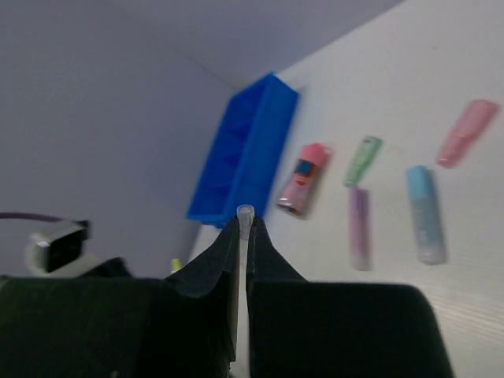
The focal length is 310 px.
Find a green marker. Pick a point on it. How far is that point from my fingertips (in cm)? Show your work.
Where the fingertips would meet: at (246, 226), depth: about 14.9 cm
Green marker: at (370, 146), depth: about 45.4 cm
Ahead = object depth - fingertip depth = 45.4 - 14.9 = 30.5 cm
Right of the fingertips: about 17.0 cm
Down from the fingertips: about -7.9 cm
Total distance = sqrt(ahead^2 + right^2 + down^2) = sqrt(30.5^2 + 17.0^2 + (-7.9)^2) = 35.8 cm
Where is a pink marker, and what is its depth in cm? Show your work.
Pixel: (480, 112)
Opposite edges: (455, 125), (475, 139)
Apparent size = sqrt((475 - 455)^2 + (139 - 125)^2) = 24 px
True size: about 2.7 cm
Depth = focal length * true size / apparent size = 310 * 2.7 / 24 = 34.9 cm
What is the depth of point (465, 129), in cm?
34.8
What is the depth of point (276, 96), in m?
0.663
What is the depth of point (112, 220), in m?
0.759
